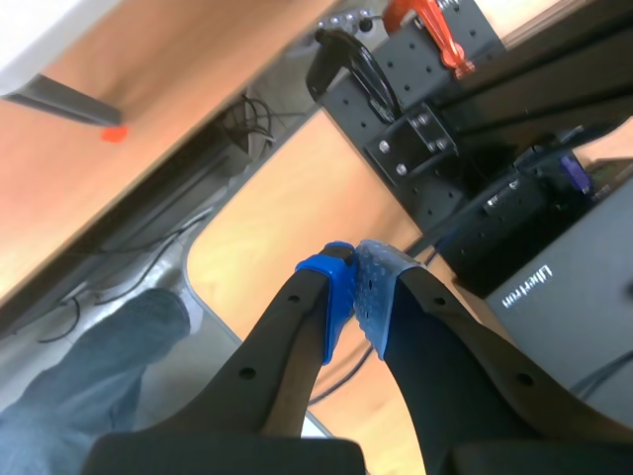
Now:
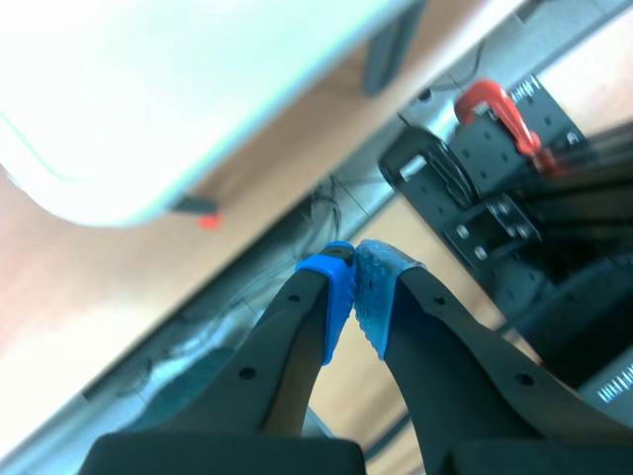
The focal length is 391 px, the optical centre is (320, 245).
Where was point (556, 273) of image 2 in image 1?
[472, 190]
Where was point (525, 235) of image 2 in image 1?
[444, 148]
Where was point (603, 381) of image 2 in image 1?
[508, 291]
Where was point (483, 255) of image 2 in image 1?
[403, 172]
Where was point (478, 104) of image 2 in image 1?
[404, 13]
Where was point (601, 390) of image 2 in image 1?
[505, 298]
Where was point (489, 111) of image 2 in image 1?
[415, 19]
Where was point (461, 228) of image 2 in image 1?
[383, 144]
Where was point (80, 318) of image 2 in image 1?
out of view
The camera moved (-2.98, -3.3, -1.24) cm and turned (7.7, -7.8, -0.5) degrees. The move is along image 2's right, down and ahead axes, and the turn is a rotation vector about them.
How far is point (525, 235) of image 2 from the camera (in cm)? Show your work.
In image 1: (444, 148)
Lens distortion: small
Without the rotation = (444, 148) rotated by (-7.7, 7.8, 0.5) degrees = (502, 200)
Parallax in y = 200 − 235 = -35 px
Pixels from centre = 200 − 245 = -45 px
Depth = (focal length × move down − pixels from centre × move ahead) ÷ parallax = (391 × (-3.3) − (-45) × (-1.24)) ÷ (-35) = (-1290.3 − 55.8) ÷ (-35) = -1346.1 ÷ (-35) = 38.5 cm
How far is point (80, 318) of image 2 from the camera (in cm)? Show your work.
In image 1: out of view, so can't triangulate
Estimated depth ≈ 47.5 cm
